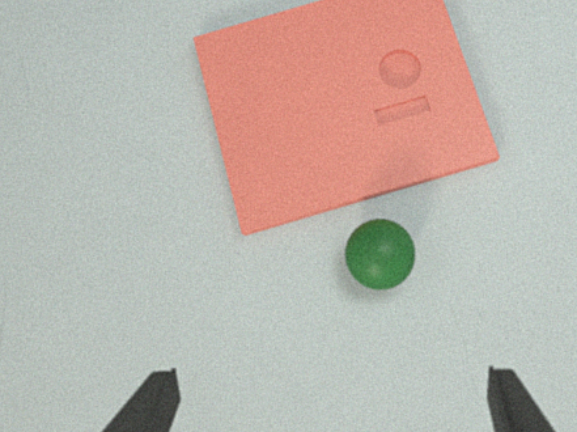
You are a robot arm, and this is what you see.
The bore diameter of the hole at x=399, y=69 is 1.0 in.
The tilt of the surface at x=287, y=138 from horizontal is 0°.
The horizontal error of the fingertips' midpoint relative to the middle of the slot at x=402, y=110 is 5.7 in.
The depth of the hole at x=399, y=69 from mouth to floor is 0.2 in.
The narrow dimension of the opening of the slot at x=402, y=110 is 0.4 in.
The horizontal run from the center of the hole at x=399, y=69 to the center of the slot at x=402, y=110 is 1.1 in.
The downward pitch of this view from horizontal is 77°.
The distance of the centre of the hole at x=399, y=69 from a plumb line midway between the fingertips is 6.7 in.
